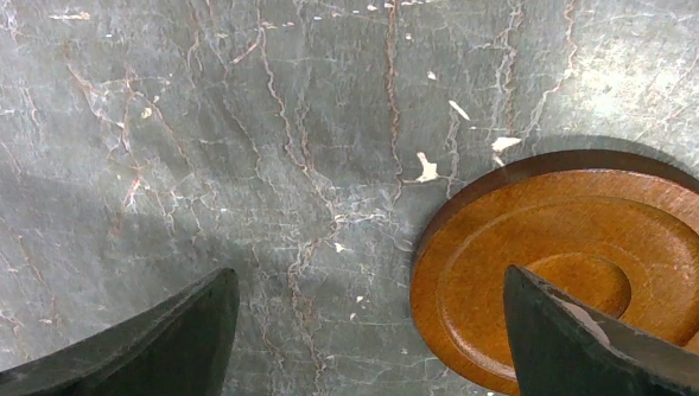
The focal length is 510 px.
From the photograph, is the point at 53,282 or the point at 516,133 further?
the point at 53,282

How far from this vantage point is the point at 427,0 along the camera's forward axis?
13.3 centimetres

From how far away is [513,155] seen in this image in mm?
154

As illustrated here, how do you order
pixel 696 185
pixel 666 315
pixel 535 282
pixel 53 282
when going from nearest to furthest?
pixel 535 282, pixel 696 185, pixel 666 315, pixel 53 282

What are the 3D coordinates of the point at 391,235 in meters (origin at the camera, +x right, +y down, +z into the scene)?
(0.015, 0.013, 0.180)

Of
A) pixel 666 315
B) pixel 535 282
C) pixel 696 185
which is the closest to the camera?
pixel 535 282

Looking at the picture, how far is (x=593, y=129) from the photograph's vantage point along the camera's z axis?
0.475 feet

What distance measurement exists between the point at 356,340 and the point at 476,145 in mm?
104

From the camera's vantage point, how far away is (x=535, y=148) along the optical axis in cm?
15.1

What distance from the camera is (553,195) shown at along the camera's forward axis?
0.483 feet

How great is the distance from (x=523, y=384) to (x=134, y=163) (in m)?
0.143

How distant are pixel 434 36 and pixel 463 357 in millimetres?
119

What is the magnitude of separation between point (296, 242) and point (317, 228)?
1.2cm

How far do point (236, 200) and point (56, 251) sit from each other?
0.296 feet

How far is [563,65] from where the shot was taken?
0.447 ft

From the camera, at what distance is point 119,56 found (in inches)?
6.27

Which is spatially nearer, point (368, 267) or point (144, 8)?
point (144, 8)

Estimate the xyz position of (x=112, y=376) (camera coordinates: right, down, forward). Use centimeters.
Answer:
(-3.6, 2.7, 7.8)

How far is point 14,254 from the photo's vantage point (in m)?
0.221

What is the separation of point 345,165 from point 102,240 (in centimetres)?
10.8

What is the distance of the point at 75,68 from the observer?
0.164 meters

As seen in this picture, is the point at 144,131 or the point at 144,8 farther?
the point at 144,131

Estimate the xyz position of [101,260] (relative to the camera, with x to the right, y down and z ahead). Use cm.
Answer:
(-10.1, 2.6, 21.4)
